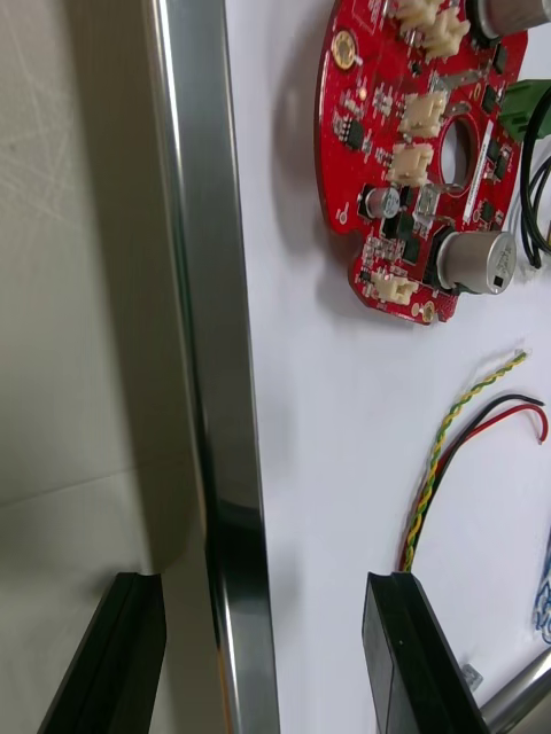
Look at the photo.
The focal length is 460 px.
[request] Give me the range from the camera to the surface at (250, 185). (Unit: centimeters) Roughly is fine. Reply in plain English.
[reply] Seen from the camera, the surface at (250, 185) lies at a depth of 10 cm.
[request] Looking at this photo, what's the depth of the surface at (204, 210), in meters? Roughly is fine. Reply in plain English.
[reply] The surface at (204, 210) has a depth from the camera of 0.07 m.
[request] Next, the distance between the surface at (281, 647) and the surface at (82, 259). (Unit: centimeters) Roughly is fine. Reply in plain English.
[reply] The real-world distance between the surface at (281, 647) and the surface at (82, 259) is approximately 13 cm.
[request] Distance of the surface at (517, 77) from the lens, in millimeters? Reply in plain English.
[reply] The estimated depth of the surface at (517, 77) from the camera is 130 mm.
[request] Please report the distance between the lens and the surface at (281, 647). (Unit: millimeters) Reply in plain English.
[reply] In this image, the depth of the surface at (281, 647) is roughly 139 mm.
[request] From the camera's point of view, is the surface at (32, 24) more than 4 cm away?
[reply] yes
